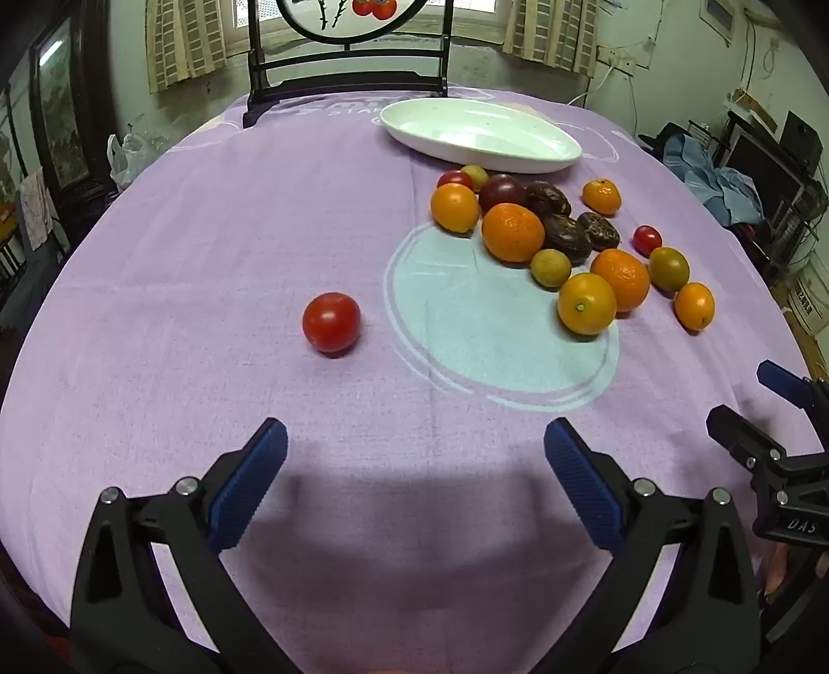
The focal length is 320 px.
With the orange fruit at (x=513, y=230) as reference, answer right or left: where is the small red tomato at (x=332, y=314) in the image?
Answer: left
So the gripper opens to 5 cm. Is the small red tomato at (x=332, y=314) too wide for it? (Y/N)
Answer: N
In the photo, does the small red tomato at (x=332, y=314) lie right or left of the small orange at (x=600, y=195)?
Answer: left
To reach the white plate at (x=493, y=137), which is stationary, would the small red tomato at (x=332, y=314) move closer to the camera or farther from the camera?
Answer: farther
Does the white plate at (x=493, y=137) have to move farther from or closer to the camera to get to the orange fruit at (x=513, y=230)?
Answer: closer
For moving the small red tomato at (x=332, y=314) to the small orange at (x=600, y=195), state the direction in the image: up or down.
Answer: up
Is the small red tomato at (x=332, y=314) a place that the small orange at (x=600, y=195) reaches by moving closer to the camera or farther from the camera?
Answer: closer
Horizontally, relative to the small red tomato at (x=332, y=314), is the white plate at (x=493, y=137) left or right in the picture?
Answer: right
